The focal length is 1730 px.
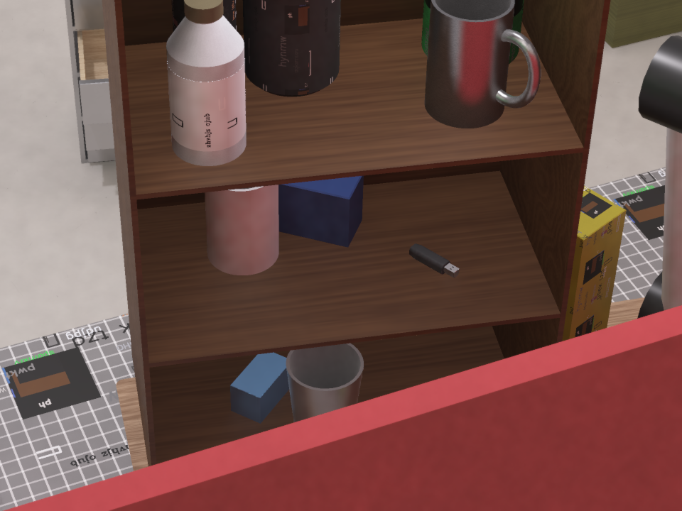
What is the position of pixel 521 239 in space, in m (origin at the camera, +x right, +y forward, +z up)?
(0.169, 1.625, 0.015)

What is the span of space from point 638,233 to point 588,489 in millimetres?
953

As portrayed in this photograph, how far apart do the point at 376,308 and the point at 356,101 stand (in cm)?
19.7

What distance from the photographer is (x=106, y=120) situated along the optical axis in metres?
2.83

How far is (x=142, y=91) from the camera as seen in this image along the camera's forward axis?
4.832 feet

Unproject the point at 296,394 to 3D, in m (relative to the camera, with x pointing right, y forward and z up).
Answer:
(-0.041, 1.594, -0.129)

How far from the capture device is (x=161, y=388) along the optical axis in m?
1.73

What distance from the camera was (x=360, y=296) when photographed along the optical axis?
1560 mm

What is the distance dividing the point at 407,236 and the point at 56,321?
49.16 inches

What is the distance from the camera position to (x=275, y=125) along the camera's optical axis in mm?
1440

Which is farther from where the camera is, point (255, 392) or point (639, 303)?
point (639, 303)

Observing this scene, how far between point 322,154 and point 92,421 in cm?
44.3

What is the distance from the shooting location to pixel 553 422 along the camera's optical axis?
0.96m

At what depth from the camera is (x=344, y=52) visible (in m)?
1.52

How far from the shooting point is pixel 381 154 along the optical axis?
1413 mm

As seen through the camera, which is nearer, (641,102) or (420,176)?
(641,102)

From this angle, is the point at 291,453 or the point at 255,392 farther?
the point at 255,392
